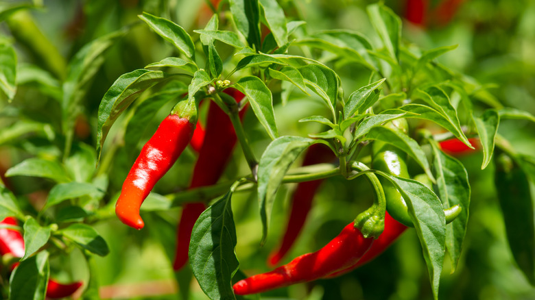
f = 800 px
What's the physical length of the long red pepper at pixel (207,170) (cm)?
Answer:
Maybe 10.3 cm.
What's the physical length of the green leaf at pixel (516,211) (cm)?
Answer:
Maybe 6.8 cm.
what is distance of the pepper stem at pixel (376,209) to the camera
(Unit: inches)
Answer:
It's 13.7 in away.
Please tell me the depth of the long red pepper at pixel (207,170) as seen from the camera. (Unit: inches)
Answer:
The long red pepper at pixel (207,170) sits about 17.3 in away.
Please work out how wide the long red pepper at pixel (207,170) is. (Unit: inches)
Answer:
I'd say 0.6 in.
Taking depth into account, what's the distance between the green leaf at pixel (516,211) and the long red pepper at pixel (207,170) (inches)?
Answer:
Somewhere around 6.5 in.
